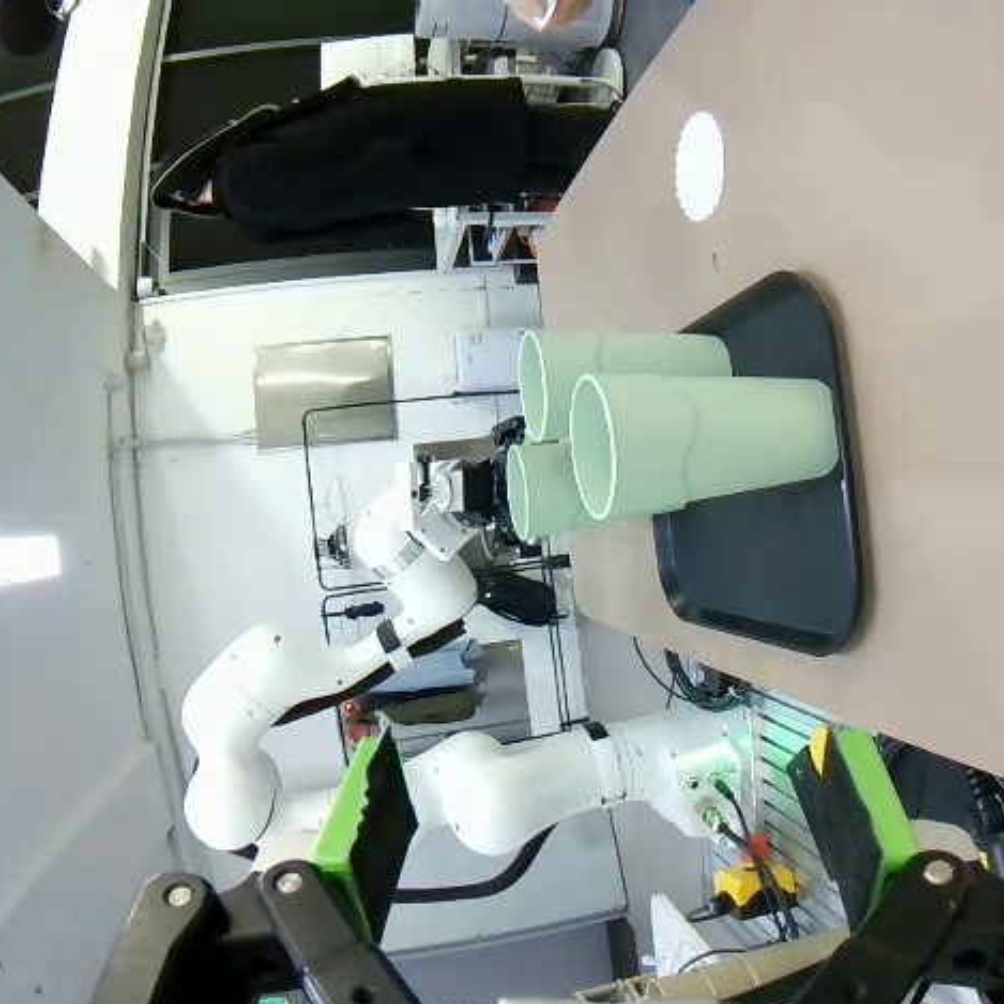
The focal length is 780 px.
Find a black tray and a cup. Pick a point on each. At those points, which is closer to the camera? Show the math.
Black tray: at (756, 566), depth ≈ 61.1 cm
Cup: at (662, 444), depth ≈ 42.9 cm
Compare the depths: 42.9 < 61.1
Answer: cup
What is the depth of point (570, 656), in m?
4.53
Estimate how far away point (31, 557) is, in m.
2.49
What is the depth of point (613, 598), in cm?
99.4
